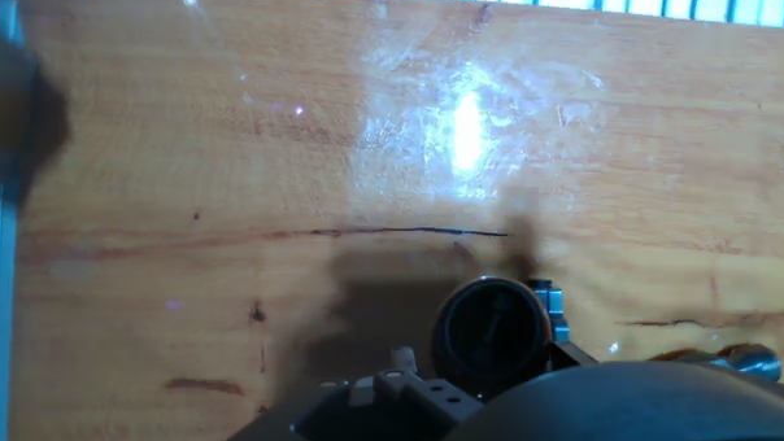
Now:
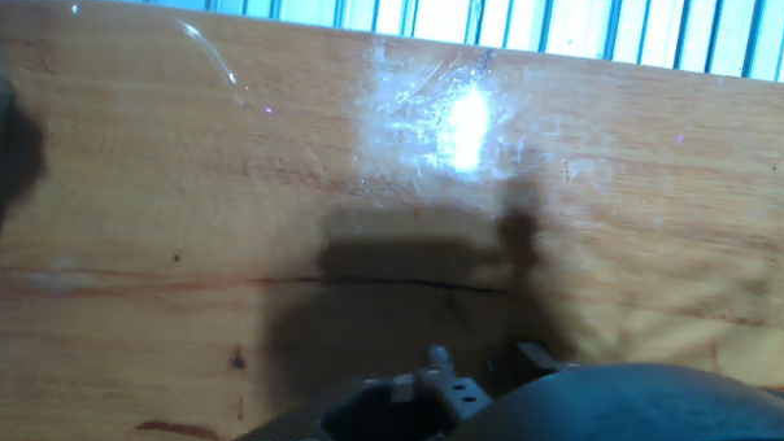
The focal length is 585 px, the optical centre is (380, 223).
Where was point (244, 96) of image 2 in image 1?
[256, 57]
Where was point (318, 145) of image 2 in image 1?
[327, 102]
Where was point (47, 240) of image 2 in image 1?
[73, 203]
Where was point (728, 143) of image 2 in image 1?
[715, 82]
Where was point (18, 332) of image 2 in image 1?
[47, 293]
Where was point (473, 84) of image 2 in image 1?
[471, 37]
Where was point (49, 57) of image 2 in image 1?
[71, 30]
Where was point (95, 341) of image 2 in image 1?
[121, 299]
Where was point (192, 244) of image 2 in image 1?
[211, 201]
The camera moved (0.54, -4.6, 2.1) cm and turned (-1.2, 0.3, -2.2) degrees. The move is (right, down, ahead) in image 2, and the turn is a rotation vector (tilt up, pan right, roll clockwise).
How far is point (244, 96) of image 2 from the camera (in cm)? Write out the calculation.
In image 1: (256, 57)
Lens distortion: small
With the camera's turn undone = (256, 57) rotated by (1.2, -0.3, 2.2) degrees = (259, 39)
Parallax in y = 39 − 96 = -57 px
Pixels from centre = 39 − 223 = -184 px
Depth = (focal length × move down − pixels from centre × move ahead) / parallax = (585 × (-4.6) − (-184) × 2.1) / (-57) = (-2691 − (-386.4)) / (-57) = -2304.6 / (-57) = 40.4 cm
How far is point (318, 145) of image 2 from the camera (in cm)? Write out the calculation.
In image 1: (327, 102)
Lens distortion: small
With the camera's turn undone = (327, 102) rotated by (1.2, -0.3, 2.2) degrees = (329, 87)
Parallax in y = 87 − 145 = -58 px
Pixels from centre = 87 − 223 = -136 px
Depth = (focal length × move down − pixels from centre × move ahead) / parallax = (585 × (-4.6) − (-136) × 2.1) / (-58) = (-2691 − (-285.6)) / (-58) = -2405.4 / (-58) = 41.5 cm
